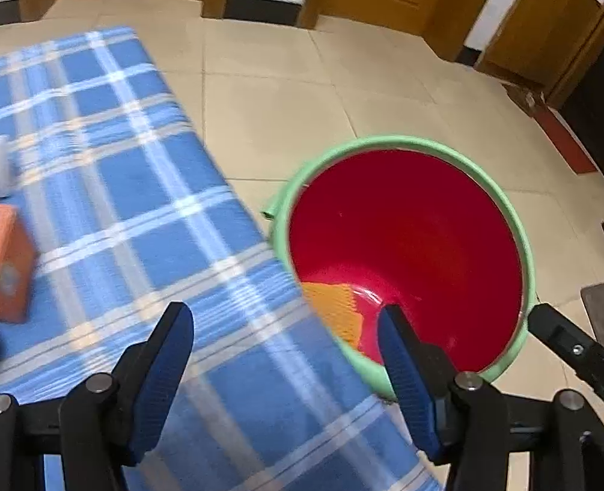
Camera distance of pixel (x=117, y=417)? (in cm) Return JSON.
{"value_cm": 6.7}

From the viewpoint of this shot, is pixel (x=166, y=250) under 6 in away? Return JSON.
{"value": false}

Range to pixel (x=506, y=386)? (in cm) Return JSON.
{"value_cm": 82.7}

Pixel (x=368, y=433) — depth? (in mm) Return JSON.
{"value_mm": 170}

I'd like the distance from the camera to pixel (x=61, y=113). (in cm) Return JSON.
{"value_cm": 22.1}

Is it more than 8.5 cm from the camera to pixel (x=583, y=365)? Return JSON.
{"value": true}

